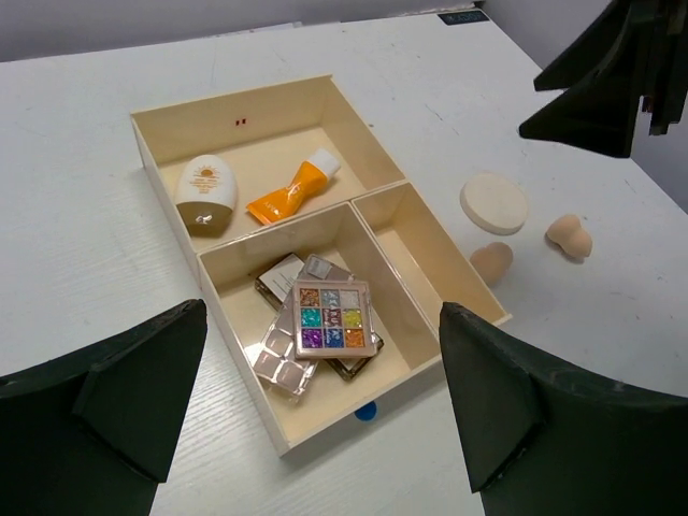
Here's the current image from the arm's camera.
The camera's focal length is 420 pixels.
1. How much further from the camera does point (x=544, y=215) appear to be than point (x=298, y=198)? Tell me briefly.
In this image, point (x=544, y=215) is behind point (x=298, y=198) by roughly 0.103 metres.
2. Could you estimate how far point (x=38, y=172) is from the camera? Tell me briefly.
Point (x=38, y=172) appears at a camera distance of 0.425 metres.
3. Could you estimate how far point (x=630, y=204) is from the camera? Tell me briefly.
The z-distance from the camera to point (x=630, y=204) is 0.601 metres.
